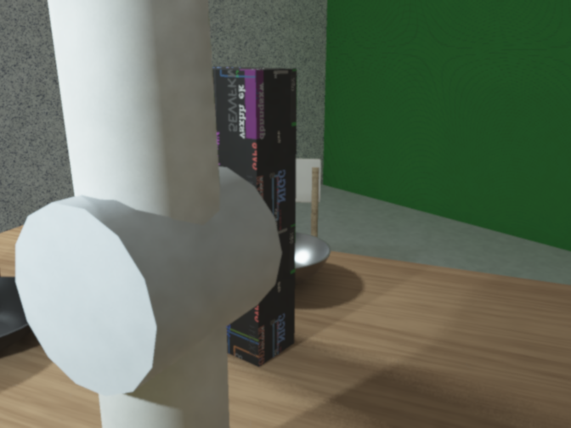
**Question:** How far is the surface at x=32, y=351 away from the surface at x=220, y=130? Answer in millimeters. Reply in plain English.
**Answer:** Close to 318 mm.

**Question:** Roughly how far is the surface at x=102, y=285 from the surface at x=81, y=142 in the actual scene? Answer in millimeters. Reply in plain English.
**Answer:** approx 70 mm

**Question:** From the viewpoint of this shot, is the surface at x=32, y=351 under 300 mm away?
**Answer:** No.

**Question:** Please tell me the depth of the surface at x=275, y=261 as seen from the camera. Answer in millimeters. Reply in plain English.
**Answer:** It's roughly 328 mm from the lens.

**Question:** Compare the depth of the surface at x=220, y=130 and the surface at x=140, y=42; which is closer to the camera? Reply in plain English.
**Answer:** The surface at x=140, y=42 is closer.

